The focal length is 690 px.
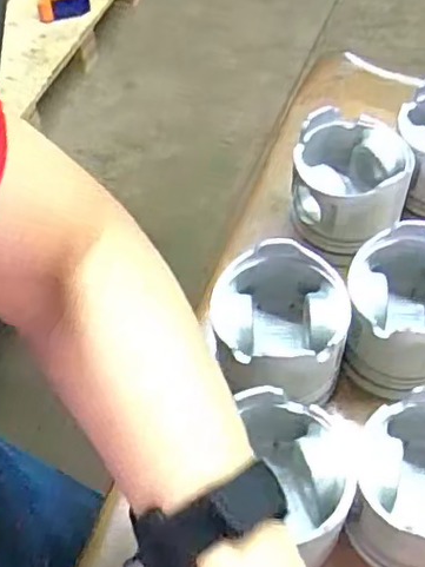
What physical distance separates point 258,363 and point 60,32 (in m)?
1.59

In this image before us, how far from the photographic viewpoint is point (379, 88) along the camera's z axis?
0.70 m

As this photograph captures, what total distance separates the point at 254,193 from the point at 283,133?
0.261ft

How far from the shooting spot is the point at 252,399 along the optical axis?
40.5cm

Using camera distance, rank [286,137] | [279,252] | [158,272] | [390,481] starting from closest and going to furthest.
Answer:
[158,272], [390,481], [279,252], [286,137]

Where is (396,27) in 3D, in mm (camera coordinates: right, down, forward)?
(534, -740, 2016)

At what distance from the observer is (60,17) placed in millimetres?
1846

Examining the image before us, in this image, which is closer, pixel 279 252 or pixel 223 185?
pixel 279 252

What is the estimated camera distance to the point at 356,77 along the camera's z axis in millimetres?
700

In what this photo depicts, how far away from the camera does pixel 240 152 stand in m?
1.67

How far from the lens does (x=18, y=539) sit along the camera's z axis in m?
0.42

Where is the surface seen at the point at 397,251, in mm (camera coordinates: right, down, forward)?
(132, -23, 486)

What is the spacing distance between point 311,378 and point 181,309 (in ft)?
0.51

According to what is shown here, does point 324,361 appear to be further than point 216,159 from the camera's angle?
No

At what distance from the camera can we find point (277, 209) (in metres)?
0.61

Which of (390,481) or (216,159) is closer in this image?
(390,481)

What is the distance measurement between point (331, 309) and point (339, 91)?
327 millimetres

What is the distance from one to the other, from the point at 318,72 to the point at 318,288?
1.034 ft

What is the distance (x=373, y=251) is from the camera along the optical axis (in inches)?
18.91

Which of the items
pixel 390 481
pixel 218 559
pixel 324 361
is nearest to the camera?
pixel 218 559

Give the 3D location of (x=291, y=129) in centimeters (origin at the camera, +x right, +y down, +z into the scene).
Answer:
(7.6, -14.7, 66.5)

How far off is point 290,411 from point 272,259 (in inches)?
4.57

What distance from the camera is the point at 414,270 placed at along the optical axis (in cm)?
49.2
